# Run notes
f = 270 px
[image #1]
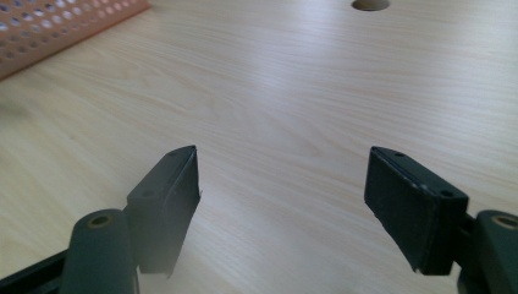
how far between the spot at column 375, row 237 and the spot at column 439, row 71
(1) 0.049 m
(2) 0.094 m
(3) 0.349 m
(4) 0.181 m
(4) 0.181 m
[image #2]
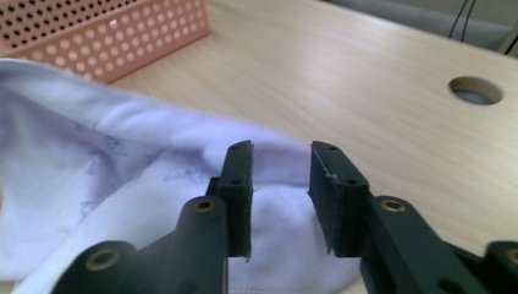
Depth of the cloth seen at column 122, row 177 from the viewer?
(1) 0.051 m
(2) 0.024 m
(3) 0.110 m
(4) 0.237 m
(4) 0.237 m
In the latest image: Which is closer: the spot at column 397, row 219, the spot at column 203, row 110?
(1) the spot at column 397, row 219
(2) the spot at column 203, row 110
(1) the spot at column 397, row 219
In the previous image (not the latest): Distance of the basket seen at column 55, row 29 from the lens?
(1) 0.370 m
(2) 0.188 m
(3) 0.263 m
(1) 0.370 m
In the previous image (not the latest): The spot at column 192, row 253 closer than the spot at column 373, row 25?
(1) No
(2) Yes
(2) Yes
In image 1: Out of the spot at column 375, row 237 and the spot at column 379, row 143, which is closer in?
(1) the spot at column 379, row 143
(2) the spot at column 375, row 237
(2) the spot at column 375, row 237
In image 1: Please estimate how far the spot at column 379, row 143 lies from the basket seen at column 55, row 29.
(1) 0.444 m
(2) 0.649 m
(1) 0.444 m
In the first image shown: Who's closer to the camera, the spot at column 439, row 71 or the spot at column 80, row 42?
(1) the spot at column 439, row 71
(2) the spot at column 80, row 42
(1) the spot at column 439, row 71
